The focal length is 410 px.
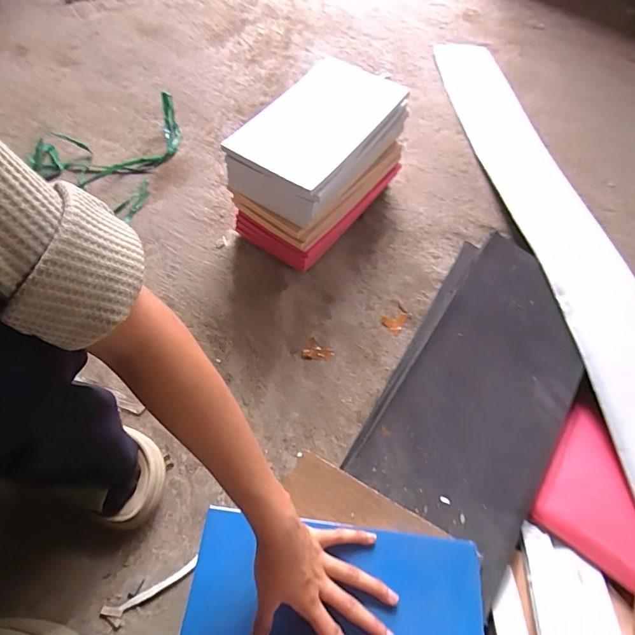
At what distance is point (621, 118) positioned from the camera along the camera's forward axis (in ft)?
3.302

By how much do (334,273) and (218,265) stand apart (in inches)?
7.84

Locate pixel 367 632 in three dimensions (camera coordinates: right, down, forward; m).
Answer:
(0.047, 0.294, 0.381)

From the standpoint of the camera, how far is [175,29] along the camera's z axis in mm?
1093

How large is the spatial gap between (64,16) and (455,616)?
5.098 feet

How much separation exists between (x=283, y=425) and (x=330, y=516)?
0.492 feet

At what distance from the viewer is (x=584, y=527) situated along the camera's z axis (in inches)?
18.88

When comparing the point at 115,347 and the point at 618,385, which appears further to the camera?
the point at 618,385

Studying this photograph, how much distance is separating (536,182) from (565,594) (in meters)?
0.784

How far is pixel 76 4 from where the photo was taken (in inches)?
44.28

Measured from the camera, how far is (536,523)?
0.487m

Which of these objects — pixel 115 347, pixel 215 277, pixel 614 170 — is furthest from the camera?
pixel 614 170

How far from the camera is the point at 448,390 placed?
552 mm

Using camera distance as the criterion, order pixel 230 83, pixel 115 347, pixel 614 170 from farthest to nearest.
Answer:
pixel 230 83, pixel 614 170, pixel 115 347

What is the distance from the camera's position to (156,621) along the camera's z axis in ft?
1.490

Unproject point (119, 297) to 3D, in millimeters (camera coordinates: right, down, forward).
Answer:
(-113, -11, 232)

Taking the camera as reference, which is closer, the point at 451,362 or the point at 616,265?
the point at 451,362

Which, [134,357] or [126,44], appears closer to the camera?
[134,357]

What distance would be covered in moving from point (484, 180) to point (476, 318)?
37.6 cm

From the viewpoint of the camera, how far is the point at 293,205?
58.7 cm

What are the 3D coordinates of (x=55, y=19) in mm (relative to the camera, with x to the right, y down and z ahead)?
(-717, -814, 1117)

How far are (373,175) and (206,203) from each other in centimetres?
31.7

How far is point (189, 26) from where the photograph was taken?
3.622 ft
